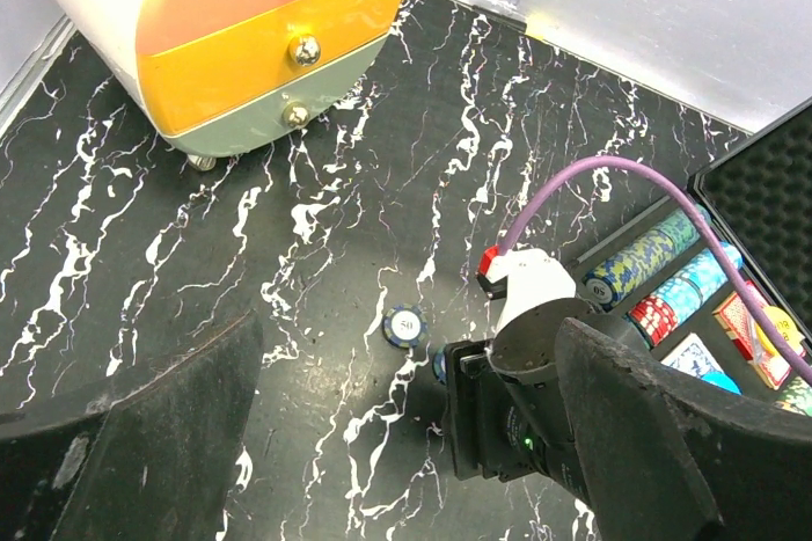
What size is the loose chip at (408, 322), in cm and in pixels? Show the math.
Real size ~ 4.1 cm
Edge pixels: (389, 342), (420, 311)
Apparent size = sqrt((420 - 389)**2 + (342 - 311)**2) = 44 px
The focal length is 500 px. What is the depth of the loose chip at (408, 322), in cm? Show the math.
Distance = focal length * real size / apparent size = 500 * 4.1 / 44 = 46.6 cm
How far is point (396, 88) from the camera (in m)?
0.546
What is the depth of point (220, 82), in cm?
34.1
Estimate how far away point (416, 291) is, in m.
0.475
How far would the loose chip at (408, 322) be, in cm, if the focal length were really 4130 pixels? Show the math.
Distance = focal length * real size / apparent size = 4130 * 4.1 / 44 = 384.8 cm
